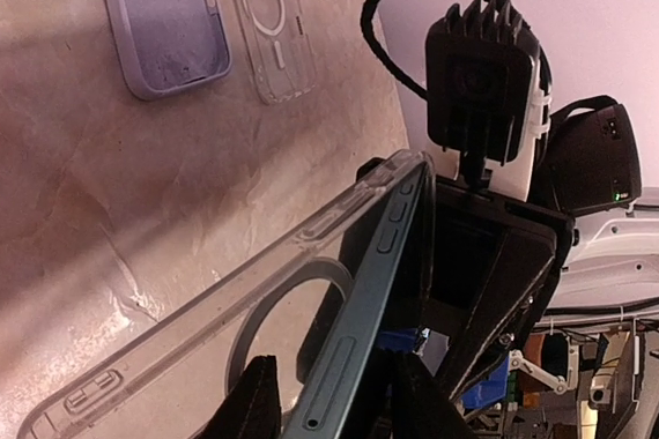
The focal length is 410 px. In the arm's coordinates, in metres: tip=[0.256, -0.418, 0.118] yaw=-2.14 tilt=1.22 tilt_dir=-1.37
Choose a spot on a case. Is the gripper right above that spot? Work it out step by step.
Case: at (161, 1)
Going straight down, the gripper lands at: (94, 326)
Error right in the picture ~ 0.013 m
Error up in the picture ~ 0.161 m
Picture right, in the arm's axes = (cos(yaw), sin(yaw)) = (cos(-2.14), sin(-2.14)) = (-0.539, -0.842)
Picture up, in the arm's axes = (-sin(yaw), cos(yaw)) = (0.842, -0.539)
Move = error right * picture right + error up * picture up = 0.013 * (-0.539, -0.842) + 0.161 * (0.842, -0.539) = (0.129, -0.098) m
Target = tip + move = (0.256, -0.418) + (0.129, -0.098) = (0.385, -0.516) m
Length of the move = sqrt(0.129**2 + (-0.098)**2) = 0.162 m
Lined up (within 0.02 m)? 0.162 >= 0.02, so no
